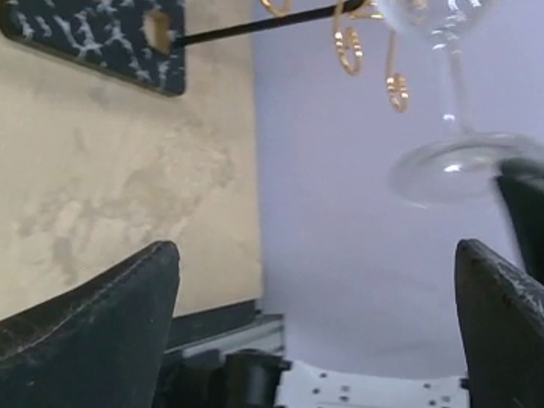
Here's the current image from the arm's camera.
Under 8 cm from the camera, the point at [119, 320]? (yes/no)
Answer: no
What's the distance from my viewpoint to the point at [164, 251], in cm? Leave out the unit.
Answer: 14
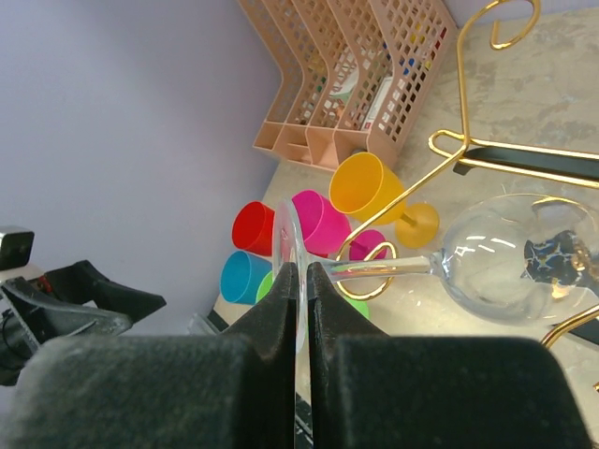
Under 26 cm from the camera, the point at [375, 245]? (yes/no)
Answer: no
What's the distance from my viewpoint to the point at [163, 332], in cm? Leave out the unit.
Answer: 87
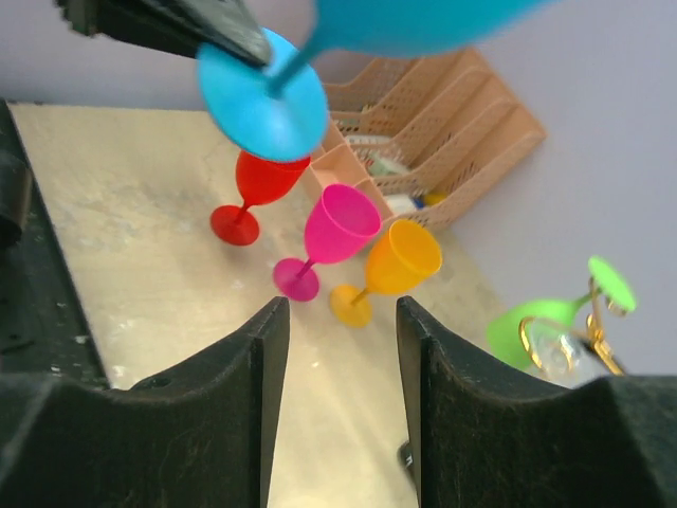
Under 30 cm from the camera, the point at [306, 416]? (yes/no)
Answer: no
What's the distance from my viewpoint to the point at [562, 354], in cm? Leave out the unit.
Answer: 33
